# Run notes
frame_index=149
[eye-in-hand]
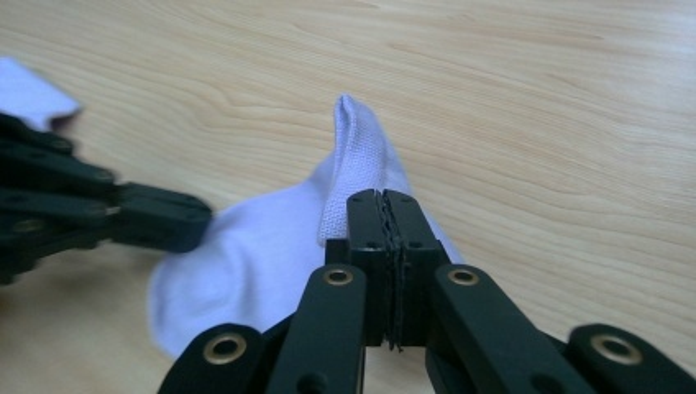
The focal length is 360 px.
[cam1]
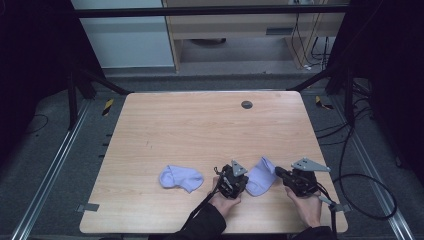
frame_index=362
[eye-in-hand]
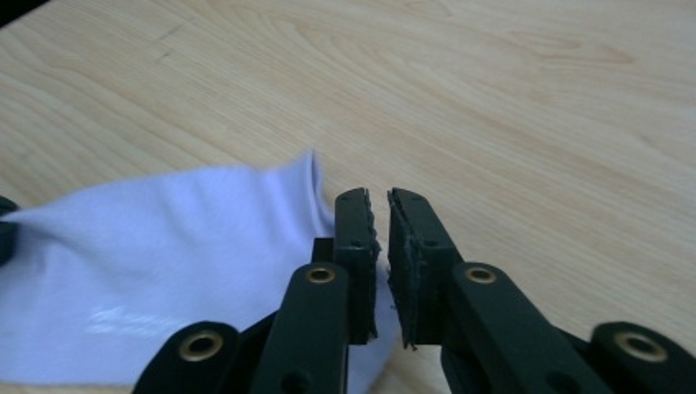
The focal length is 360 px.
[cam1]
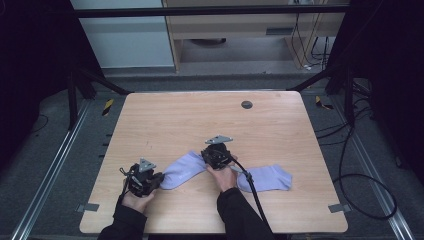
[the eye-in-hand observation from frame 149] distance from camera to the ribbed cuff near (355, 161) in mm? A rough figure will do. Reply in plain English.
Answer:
Somewhere near 158 millimeters.
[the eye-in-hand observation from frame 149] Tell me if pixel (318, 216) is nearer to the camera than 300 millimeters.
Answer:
yes
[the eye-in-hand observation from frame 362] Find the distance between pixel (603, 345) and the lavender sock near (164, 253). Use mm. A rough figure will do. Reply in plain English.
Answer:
Roughly 148 millimeters.
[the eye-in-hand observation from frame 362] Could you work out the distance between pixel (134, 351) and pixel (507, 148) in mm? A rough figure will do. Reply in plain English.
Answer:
Best guess: 169 millimeters.
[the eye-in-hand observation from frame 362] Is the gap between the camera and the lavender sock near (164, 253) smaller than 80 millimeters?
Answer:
no
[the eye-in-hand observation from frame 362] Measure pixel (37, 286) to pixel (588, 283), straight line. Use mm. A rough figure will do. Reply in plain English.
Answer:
213 millimeters or so.
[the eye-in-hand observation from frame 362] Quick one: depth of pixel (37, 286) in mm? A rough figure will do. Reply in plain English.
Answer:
146 millimeters.
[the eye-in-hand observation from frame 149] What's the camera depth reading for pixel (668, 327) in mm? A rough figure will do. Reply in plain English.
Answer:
136 millimeters.
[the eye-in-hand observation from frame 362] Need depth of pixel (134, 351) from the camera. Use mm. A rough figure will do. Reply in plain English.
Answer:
Pixel (134, 351) sits about 126 millimeters away.
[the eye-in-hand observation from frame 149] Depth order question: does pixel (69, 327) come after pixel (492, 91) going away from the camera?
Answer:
no
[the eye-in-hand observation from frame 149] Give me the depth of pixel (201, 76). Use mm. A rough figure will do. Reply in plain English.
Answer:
Looks like 275 millimeters.
